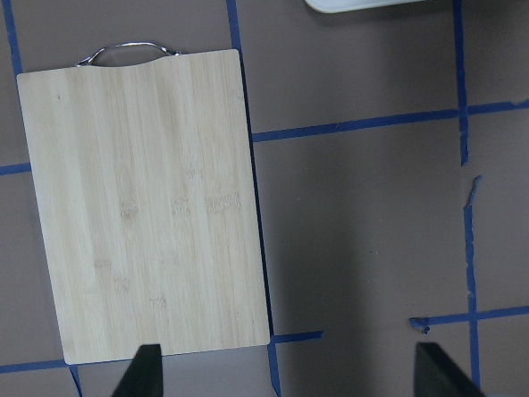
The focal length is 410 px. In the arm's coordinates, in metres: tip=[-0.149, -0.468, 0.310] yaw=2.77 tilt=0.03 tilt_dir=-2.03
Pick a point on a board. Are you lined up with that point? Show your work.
Board: at (139, 149)
Going straight down, the gripper lands at: (264, 232)
Error right in the picture ≈ -0.136 m
Error up in the picture ≈ 0.097 m
Picture right, in the arm's axes = (cos(yaw), sin(yaw)) = (cos(2.77), sin(2.77)) = (-0.932, 0.363)
Picture up, in the arm's axes = (-sin(yaw), cos(yaw)) = (-0.363, -0.932)
Move = error right × picture right + error up × picture up = -0.136 × (-0.932, 0.363) + 0.097 × (-0.363, -0.932) = (0.092, -0.140) m
Goal = tip + move = (-0.149, -0.468) + (0.092, -0.140) = (-0.057, -0.608) m
Length of the move = √(0.092² + (-0.140)²) = 0.168 m
Lined up (within 0.02 m)? 0.168 ≥ 0.02, so no
